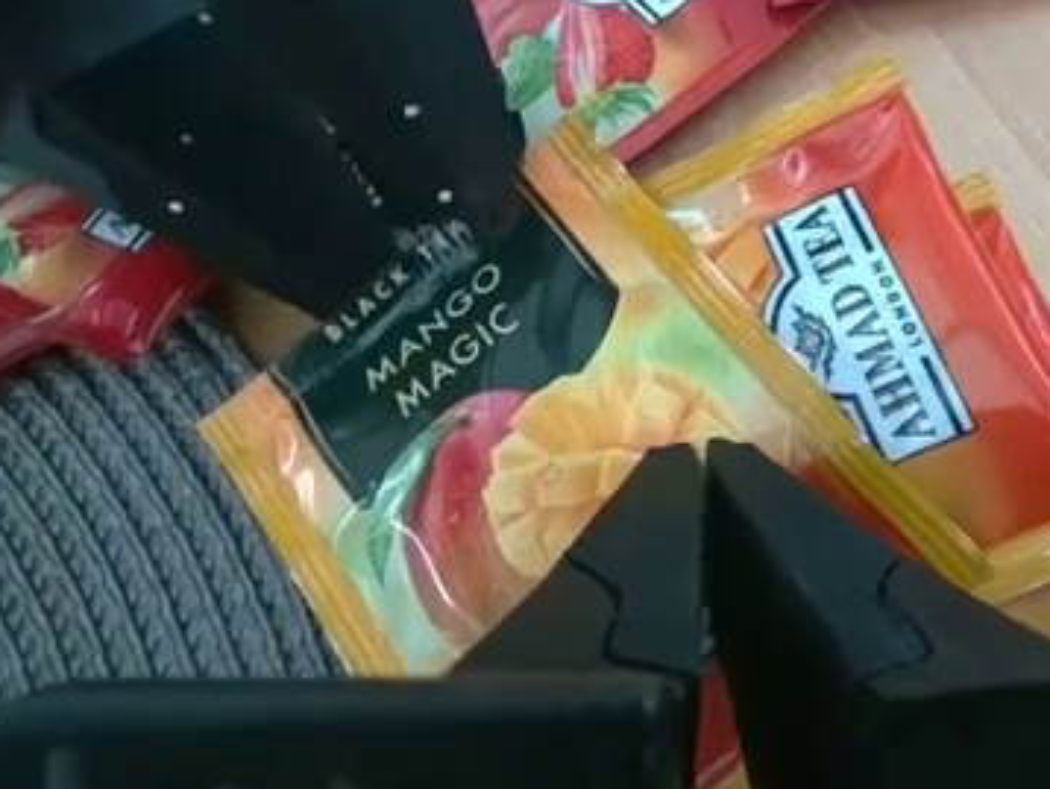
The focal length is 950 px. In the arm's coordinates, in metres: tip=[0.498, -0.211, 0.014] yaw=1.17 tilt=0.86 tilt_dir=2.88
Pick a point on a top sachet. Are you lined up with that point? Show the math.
Top sachet: pixel (508, 397)
Where the gripper would land if it went straight down: (700, 500)
Offset right in the picture ~ -0.023 m
Offset up in the picture ~ 0.012 m
Picture right, in the arm's axes = (cos(yaw), sin(yaw)) = (cos(1.17), sin(1.17)) = (0.390, 0.921)
Picture up, in the arm's axes = (-sin(yaw), cos(yaw)) = (-0.921, 0.390)
Move = offset right * picture right + offset up * picture up = -0.023 * (0.390, 0.921) + 0.012 * (-0.921, 0.390) = (-0.020, -0.017) m
New position = tip + move = (0.498, -0.211) + (-0.020, -0.017) = (0.478, -0.228) m
Length of the move = sqrt((-0.020)**2 + (-0.017)**2) = 0.026 m
Lined up (within 0.02 m)? 0.026 >= 0.02, so no
